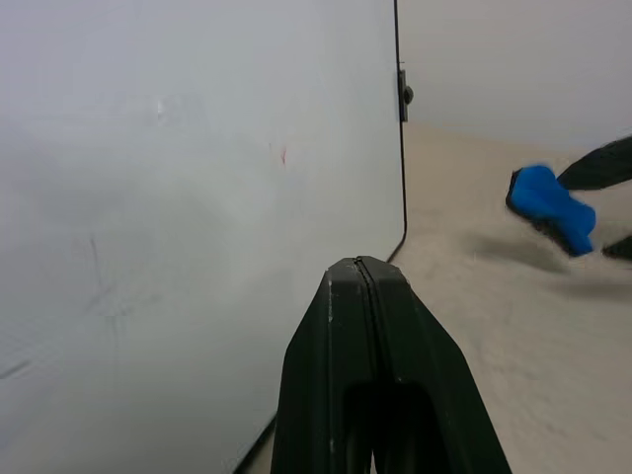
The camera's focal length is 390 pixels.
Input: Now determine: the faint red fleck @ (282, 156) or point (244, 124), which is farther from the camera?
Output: The faint red fleck @ (282, 156).
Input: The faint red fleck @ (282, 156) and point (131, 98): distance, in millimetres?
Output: 70mm.
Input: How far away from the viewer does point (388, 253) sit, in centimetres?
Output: 30.5cm.
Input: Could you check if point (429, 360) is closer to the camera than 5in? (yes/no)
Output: Yes.
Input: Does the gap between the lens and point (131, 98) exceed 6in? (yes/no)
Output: No.
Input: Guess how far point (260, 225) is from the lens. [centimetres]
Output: 15.5cm.
